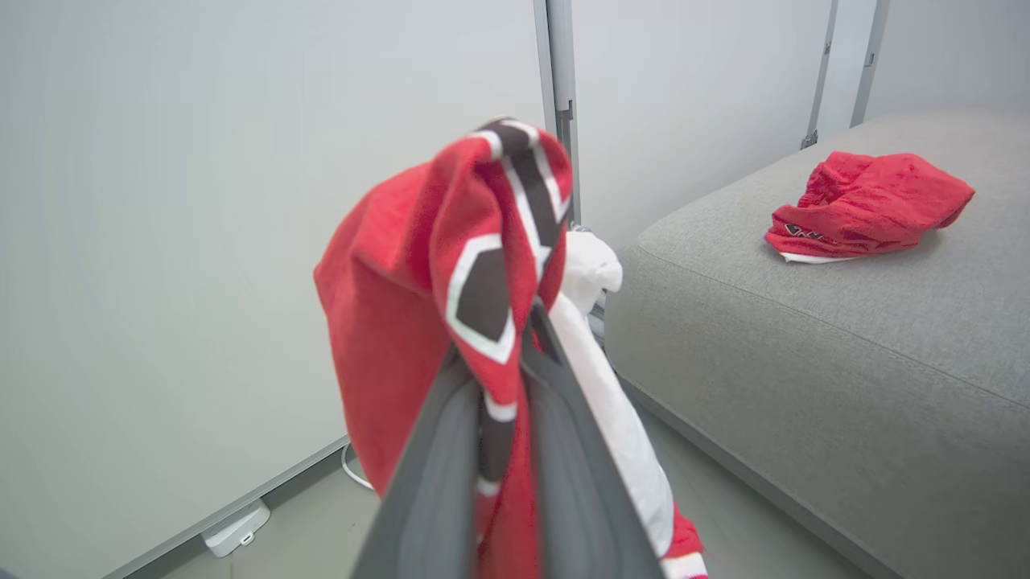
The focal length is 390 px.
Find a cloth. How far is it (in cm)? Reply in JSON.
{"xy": [878, 199], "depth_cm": 37.7}
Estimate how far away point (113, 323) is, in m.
0.441
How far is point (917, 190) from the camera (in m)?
0.374
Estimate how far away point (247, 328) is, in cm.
53.3
